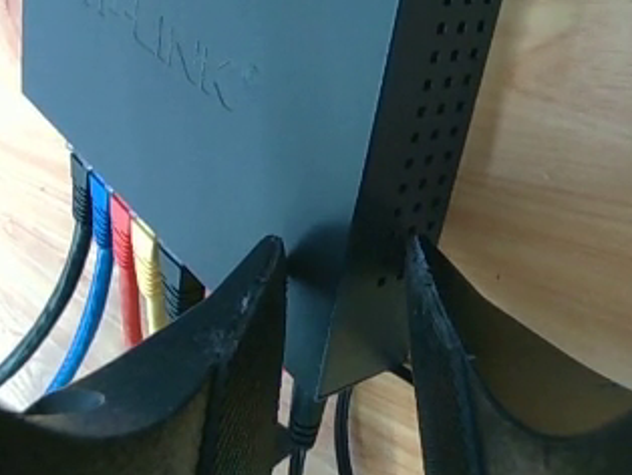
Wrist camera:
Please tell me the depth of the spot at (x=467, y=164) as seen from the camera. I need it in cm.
14.3

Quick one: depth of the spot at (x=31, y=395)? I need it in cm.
40.0

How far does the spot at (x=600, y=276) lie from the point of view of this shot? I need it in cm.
12.6

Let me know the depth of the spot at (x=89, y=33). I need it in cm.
20.1

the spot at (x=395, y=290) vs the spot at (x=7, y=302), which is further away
spot at (x=7, y=302)

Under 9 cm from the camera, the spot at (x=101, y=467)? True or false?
true

